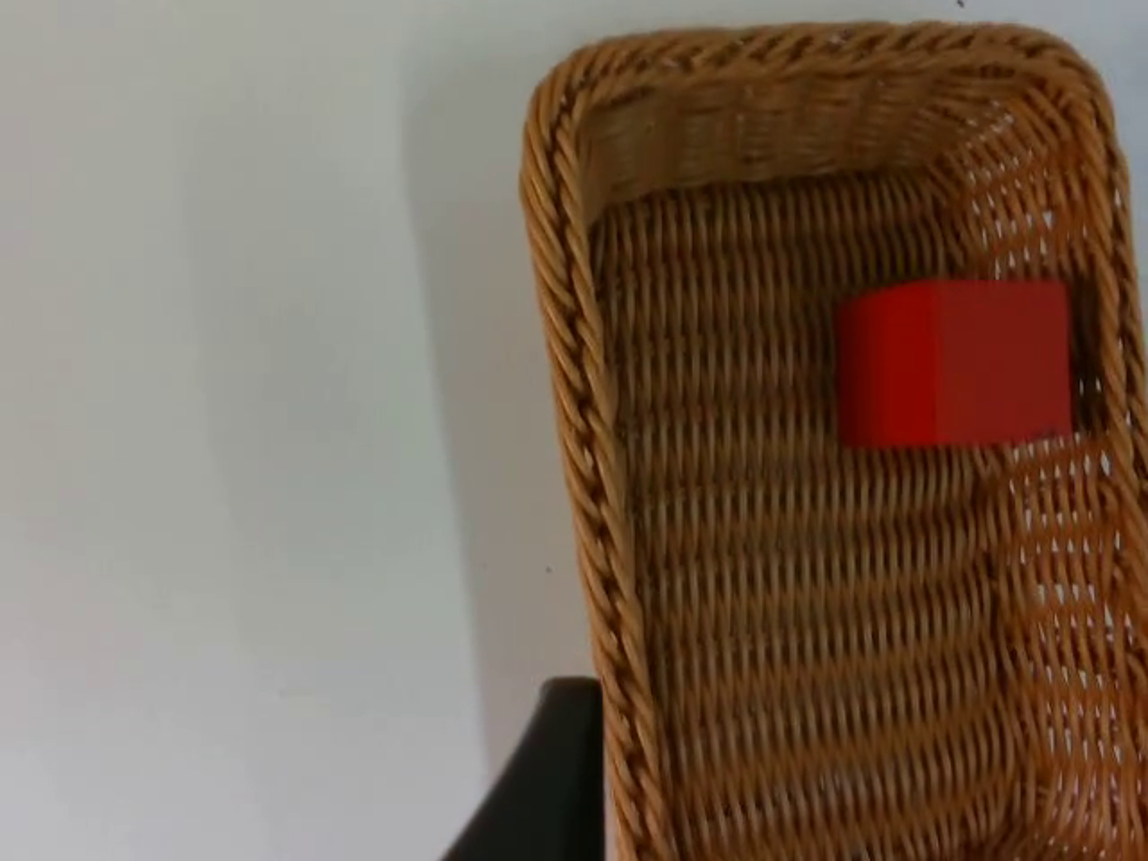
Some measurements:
The width of the red block is 4.7 cm.
